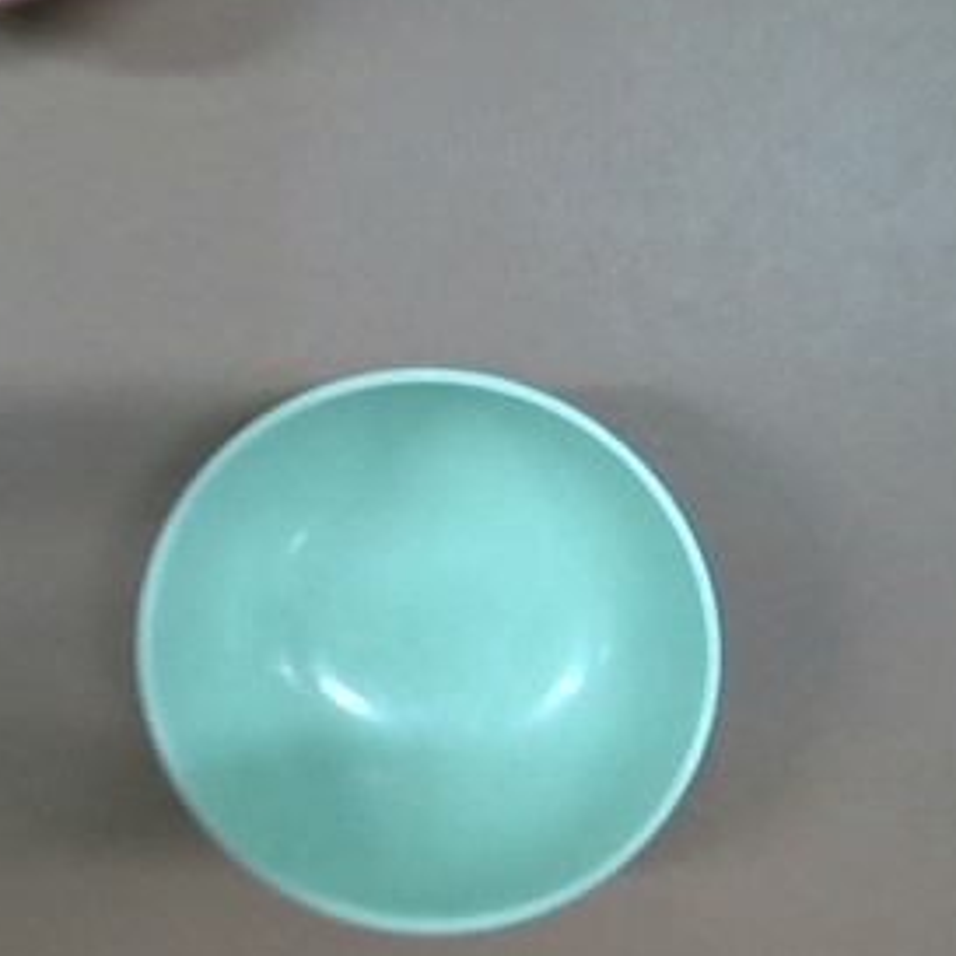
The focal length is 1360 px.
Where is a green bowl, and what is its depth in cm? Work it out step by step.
Position in the image: (428, 635)
Edges: (138, 649), (719, 649)
Size in pixels = 719 - 138 = 581 px
Physical size: about 13.7 cm
Distance from the camera = focal length * physical size / size in pixels = 1360 * 13.7 / 581 = 32.1 cm
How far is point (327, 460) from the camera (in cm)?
32.9
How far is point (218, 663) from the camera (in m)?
0.341
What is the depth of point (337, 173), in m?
0.332
